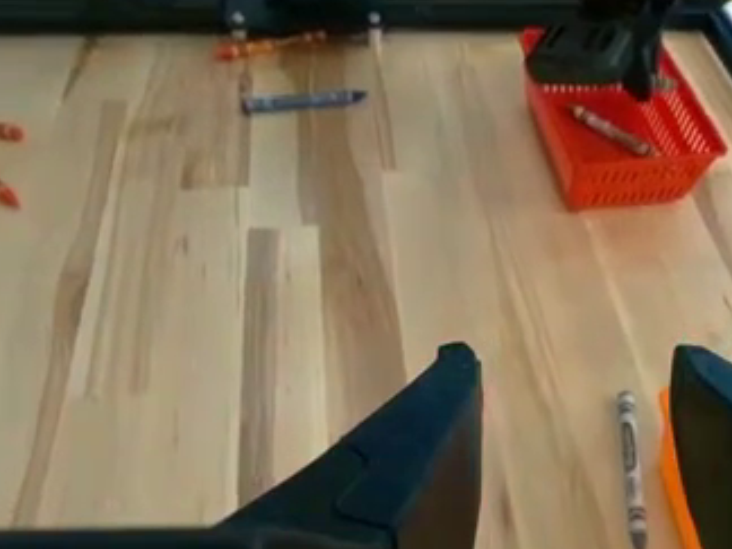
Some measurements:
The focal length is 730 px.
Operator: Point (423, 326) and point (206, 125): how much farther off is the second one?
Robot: Around 4.7 inches, I think.
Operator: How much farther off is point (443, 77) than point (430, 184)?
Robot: That's about 3.1 inches.
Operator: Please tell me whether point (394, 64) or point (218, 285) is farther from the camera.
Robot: That's point (394, 64).
